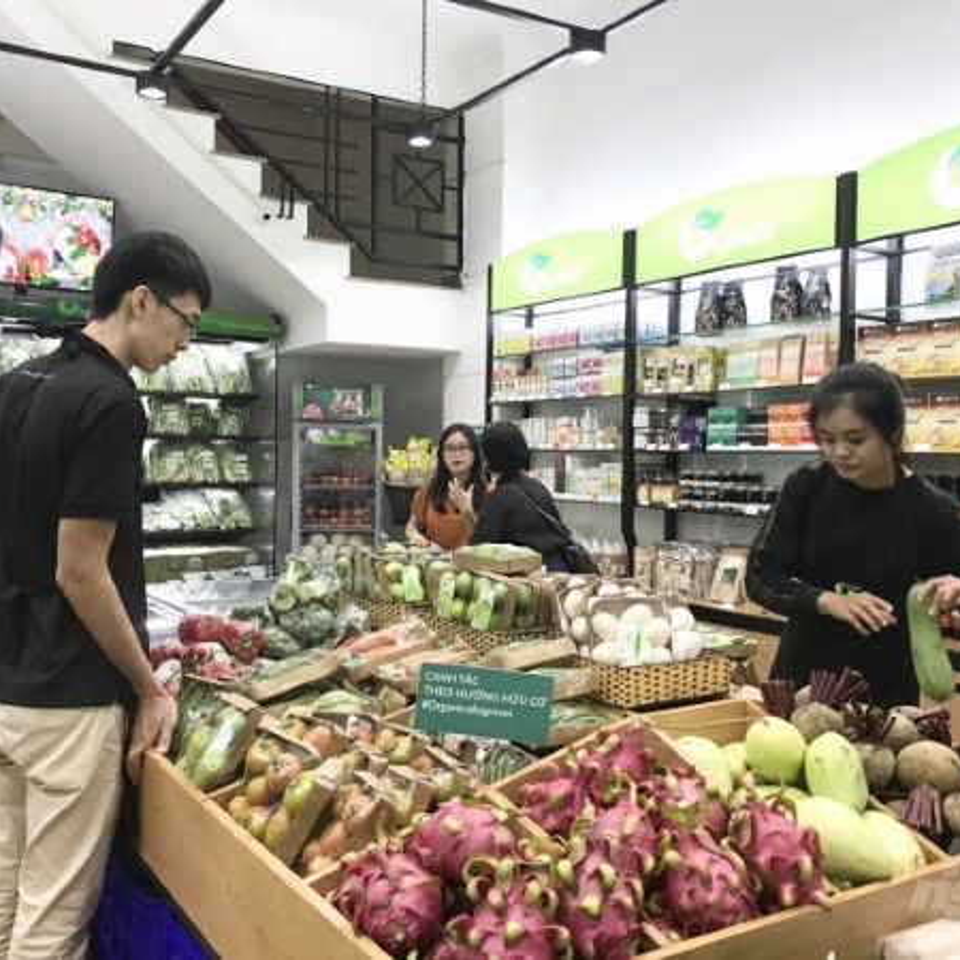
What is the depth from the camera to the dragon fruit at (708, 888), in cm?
133.7
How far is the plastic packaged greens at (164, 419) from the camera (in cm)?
731.2
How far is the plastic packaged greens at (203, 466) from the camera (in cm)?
750.8
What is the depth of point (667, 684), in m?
2.211
